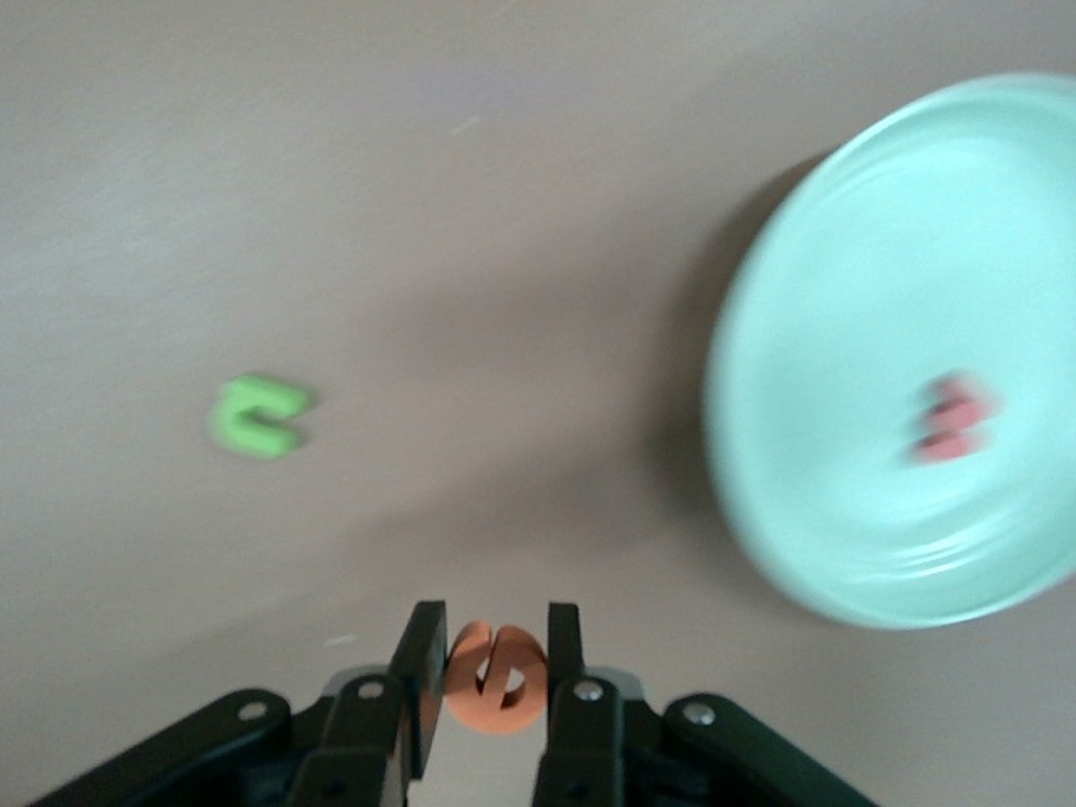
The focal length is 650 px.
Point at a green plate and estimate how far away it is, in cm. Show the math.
Pixel: (913, 264)
Endpoints: (890, 116), (890, 626)
Apparent size = 626 - 116 = 510 px
Real size ≈ 19.1 cm
Depth = focal length × real size / apparent size = 650 × 19.1 / 510 = 24.3 cm
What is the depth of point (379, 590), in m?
0.245
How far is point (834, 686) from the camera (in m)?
0.288
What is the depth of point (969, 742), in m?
0.308
